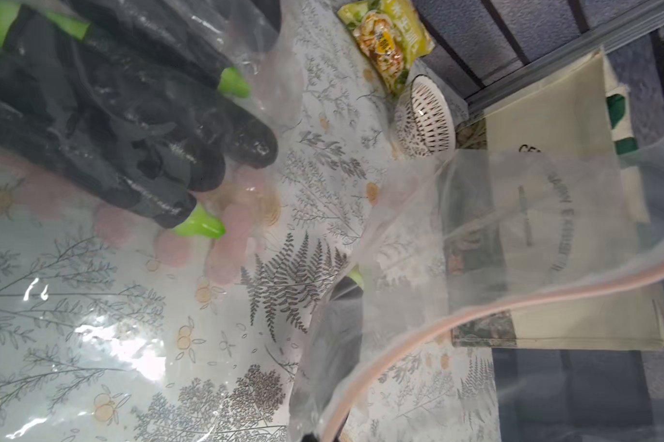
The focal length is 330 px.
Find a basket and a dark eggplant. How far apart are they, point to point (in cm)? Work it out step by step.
Basket: pixel (414, 136), depth ~ 41.6 cm
Dark eggplant: pixel (20, 108), depth ~ 17.0 cm
Gap in the image plane ~ 29.0 cm
Depth gap = 41.6 - 17.0 = 24.6 cm
Straight-line distance = sqrt(gap in the image plane**2 + depth gap**2) = sqrt(29.0**2 + 24.6**2) = 38.0 cm
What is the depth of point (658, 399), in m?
0.48
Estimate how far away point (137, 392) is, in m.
0.22
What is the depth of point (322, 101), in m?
0.39
